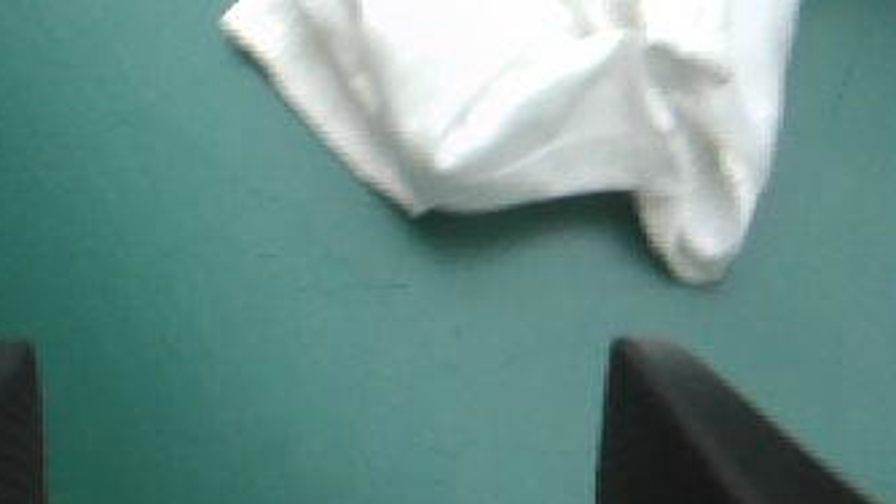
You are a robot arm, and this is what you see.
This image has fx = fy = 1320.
Question: What side-to-side motion aligns the claw with the T-shirt at [570, 14] (meters)?
Answer: right by 0.088 m

Question: Tool tip moves 0.16 m along its heading. Still short of the T-shirt at [570, 14] afterwards?
Answer: yes

